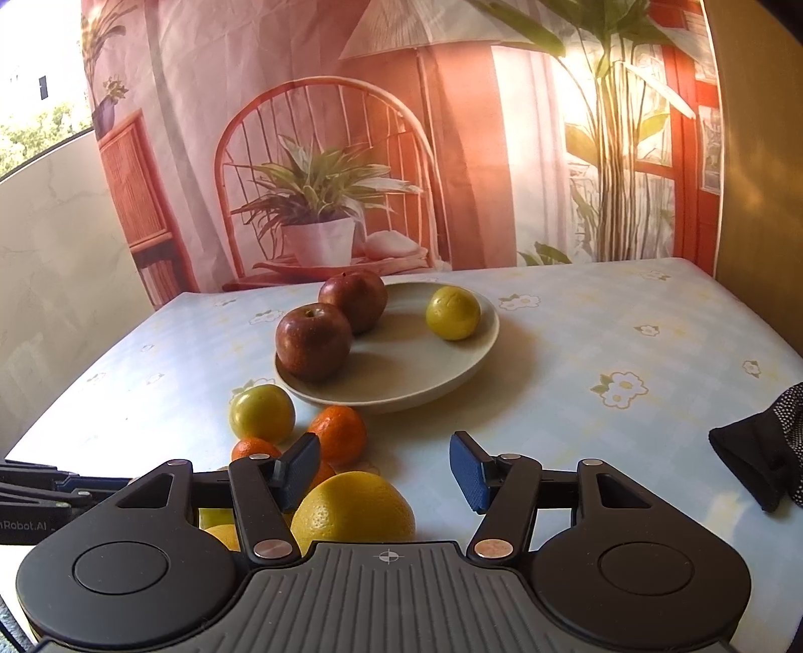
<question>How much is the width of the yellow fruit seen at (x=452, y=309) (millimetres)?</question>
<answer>46</answer>
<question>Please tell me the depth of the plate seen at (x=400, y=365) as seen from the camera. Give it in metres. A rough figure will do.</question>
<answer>0.32</answer>
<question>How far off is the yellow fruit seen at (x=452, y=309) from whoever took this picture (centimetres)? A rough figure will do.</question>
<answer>31</answer>
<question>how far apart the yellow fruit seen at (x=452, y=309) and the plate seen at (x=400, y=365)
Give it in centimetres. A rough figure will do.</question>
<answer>6</answer>
